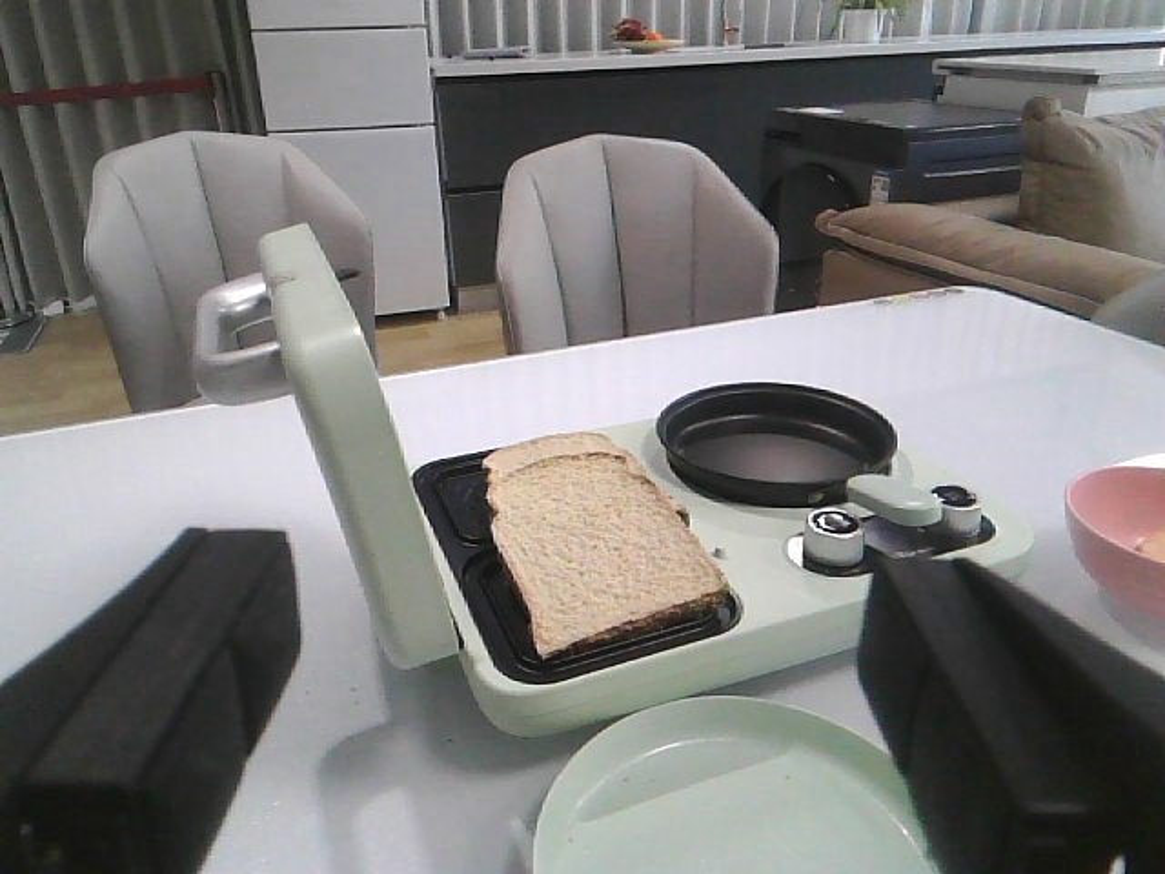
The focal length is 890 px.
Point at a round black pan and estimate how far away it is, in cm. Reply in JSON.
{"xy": [770, 445], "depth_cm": 65.6}
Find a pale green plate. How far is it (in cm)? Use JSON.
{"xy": [698, 783], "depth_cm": 43.4}
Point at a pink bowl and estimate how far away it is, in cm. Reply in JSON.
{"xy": [1114, 505], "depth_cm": 59.2}
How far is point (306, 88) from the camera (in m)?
3.064
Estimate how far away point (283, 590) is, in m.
0.101
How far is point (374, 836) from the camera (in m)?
0.417
